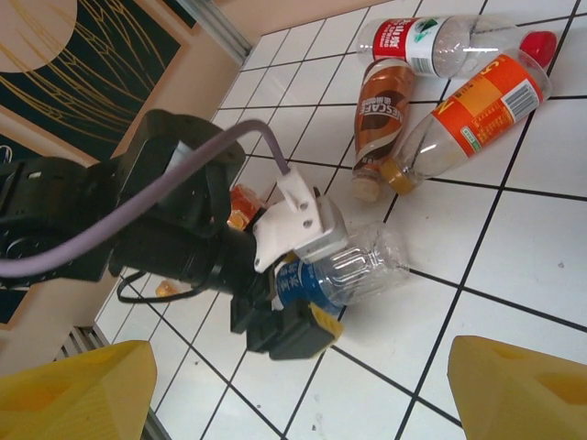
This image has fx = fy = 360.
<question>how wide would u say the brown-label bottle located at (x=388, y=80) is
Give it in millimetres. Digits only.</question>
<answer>50</answer>
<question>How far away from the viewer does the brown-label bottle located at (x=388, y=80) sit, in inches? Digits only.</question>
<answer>15.8</answer>
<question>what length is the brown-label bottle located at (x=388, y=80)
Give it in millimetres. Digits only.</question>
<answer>165</answer>
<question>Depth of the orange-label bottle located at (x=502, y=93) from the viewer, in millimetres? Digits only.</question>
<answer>308</answer>
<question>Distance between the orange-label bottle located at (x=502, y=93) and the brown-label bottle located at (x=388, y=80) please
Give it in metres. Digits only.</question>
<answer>0.129</answer>
